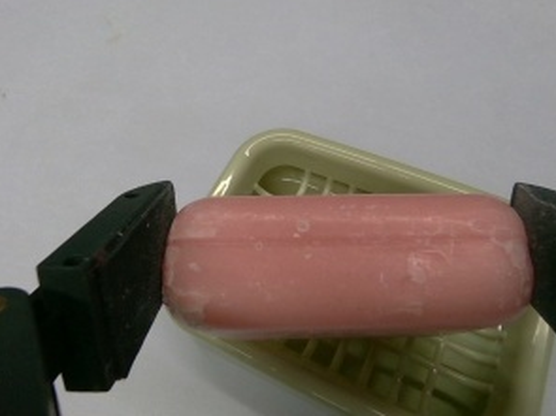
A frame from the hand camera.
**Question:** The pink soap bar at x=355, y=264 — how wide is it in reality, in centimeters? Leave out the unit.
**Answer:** 2.8

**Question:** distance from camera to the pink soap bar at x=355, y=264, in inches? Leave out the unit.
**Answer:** 3.2

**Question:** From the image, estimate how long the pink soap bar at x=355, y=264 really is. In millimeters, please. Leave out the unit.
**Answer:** 75

